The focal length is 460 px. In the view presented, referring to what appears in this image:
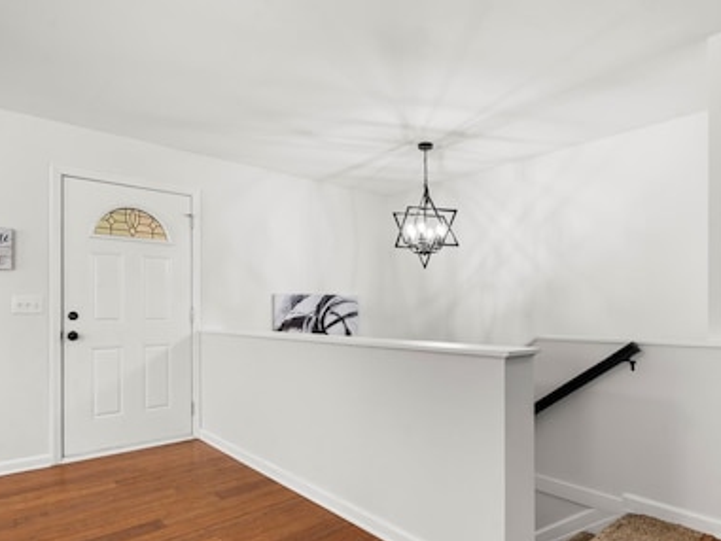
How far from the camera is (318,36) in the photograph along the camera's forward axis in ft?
8.05

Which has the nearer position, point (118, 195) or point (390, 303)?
point (118, 195)

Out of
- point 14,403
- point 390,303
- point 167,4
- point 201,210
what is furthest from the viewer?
point 390,303

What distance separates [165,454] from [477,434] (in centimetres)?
270

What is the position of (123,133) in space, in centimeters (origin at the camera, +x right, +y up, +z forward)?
(-182, 103, 373)

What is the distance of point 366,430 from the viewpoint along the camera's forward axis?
229 cm

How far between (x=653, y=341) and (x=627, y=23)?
1.61 m

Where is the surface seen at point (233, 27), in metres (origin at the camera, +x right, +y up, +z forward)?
(-0.62, 1.17, 2.39)

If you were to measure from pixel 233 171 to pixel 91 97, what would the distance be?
1.39 m

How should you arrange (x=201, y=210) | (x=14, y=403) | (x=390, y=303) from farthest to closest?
1. (x=390, y=303)
2. (x=201, y=210)
3. (x=14, y=403)

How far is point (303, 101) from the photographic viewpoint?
125 inches

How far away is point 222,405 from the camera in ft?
12.0

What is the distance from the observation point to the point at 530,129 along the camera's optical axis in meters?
3.65

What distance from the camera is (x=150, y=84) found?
297cm

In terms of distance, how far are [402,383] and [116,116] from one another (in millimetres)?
2820

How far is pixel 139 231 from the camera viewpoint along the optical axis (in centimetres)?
377

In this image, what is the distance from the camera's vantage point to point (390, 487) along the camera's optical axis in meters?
2.12

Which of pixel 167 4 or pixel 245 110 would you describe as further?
pixel 245 110

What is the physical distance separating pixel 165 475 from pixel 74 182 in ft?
7.35

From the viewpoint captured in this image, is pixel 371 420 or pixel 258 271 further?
pixel 258 271

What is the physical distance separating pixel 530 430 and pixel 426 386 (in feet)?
1.53

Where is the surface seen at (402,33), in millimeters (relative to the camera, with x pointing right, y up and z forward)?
(210, 1163, 2408)

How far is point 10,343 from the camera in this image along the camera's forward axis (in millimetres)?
3186
